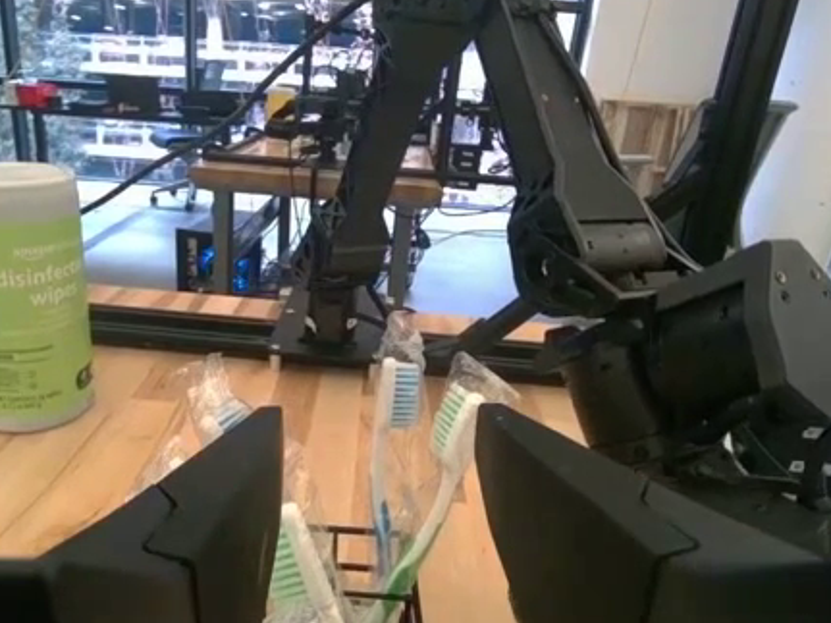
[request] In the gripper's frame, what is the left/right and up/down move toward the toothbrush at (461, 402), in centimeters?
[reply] Go 3.8 centimeters right and 5.2 centimeters down.
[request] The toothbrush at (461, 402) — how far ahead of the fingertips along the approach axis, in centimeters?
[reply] It's 11.1 centimeters.
